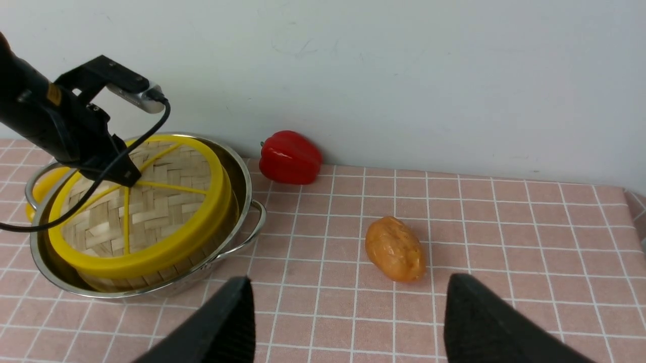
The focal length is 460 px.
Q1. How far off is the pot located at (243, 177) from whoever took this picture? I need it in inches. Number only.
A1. 25.0

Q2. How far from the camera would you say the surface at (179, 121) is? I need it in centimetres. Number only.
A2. 73.0

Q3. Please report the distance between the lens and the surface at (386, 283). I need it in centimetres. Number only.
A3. 58.7

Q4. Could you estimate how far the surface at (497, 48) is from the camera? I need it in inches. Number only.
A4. 21.9

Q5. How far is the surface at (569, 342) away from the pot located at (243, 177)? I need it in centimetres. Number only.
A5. 45.2

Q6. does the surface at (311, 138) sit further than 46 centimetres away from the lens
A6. yes

